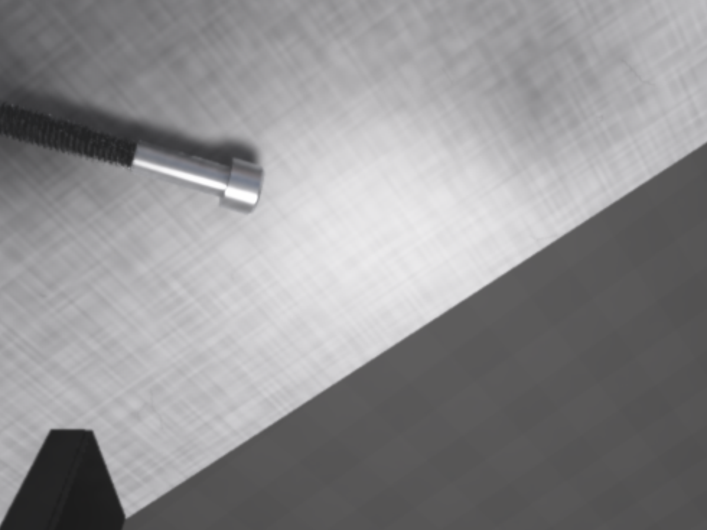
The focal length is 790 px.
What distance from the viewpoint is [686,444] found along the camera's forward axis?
0.651 feet

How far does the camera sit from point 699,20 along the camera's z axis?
5.74 inches

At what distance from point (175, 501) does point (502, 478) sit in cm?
7.9

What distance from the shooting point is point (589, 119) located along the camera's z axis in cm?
15.2

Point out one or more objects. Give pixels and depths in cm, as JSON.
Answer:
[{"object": "bolt", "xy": [139, 156], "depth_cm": 13.6}]

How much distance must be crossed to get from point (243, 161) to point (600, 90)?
6.9cm

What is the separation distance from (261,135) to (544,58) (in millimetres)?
54

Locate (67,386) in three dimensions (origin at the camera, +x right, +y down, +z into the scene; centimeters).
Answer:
(-5.9, 2.5, 16.4)

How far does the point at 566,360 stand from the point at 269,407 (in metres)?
0.07

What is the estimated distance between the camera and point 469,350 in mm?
175

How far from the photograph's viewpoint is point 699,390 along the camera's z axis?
190 millimetres

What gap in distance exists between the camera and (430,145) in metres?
0.15

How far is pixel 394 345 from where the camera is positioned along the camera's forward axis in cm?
17.1

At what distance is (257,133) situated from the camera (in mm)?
145

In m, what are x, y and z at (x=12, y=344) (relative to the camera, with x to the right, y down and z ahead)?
(-0.067, 0.016, 0.158)
